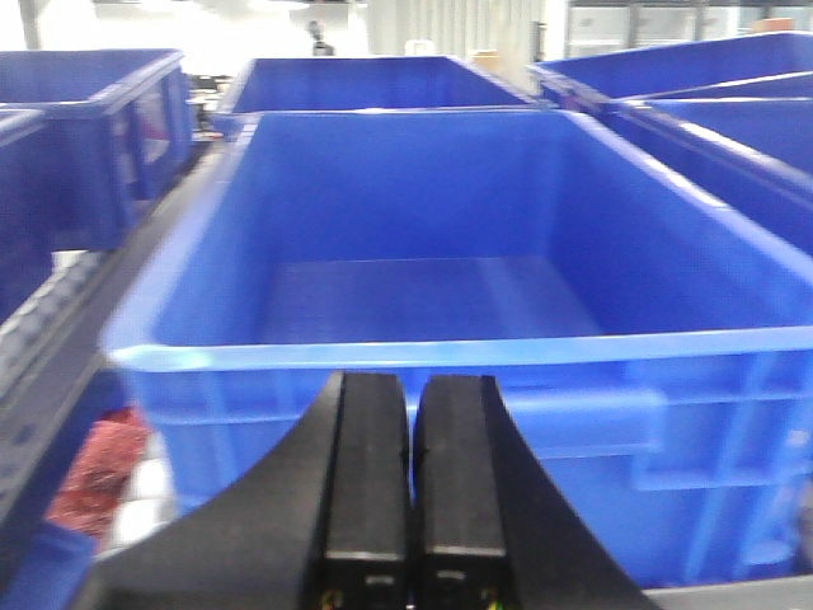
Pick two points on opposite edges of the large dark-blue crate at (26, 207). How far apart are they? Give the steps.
Physical size ≈ 17.7 cm
Edge pixels: (26, 111), (26, 299)
Apparent size = 299 - 111 = 188 px
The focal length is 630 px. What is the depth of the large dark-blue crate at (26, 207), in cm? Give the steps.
Distance from the camera = focal length * physical size / apparent size = 630 * 17.7 / 188 = 59.3 cm
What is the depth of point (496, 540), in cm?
7.8
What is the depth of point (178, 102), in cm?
91.2
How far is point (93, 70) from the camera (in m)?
0.912
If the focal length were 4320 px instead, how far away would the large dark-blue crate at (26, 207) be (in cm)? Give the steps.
Distance from the camera = focal length * physical size / apparent size = 4320 * 17.7 / 188 = 406.7 cm
